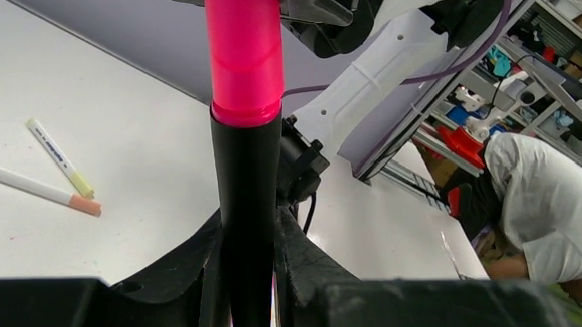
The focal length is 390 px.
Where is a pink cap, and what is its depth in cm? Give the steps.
Location: (242, 5)
Edges: (209, 38), (280, 35)
Size in the image = √((280 − 209)² + (38 − 35)²) = 71 px
True size ≈ 1.4 cm
Distance = focal length × true size ÷ size in the image = 390 × 1.4 ÷ 71 = 7.7 cm
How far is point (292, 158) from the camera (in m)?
0.460
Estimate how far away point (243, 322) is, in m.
0.112
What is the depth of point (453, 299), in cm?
3.4
